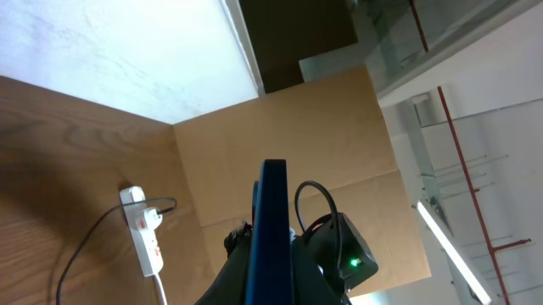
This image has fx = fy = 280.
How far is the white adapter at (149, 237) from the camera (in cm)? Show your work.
Actual span ≈ 20.6 cm
Edges: (134, 186), (160, 270)
Span in the image = √((160 − 134)² + (270 − 186)²) = 88 px
Depth = focal length × actual span / span in the image = 280 × 20.6 / 88 = 65.5 cm
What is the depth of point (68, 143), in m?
0.51
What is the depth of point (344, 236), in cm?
26.6
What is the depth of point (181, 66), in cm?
55.2
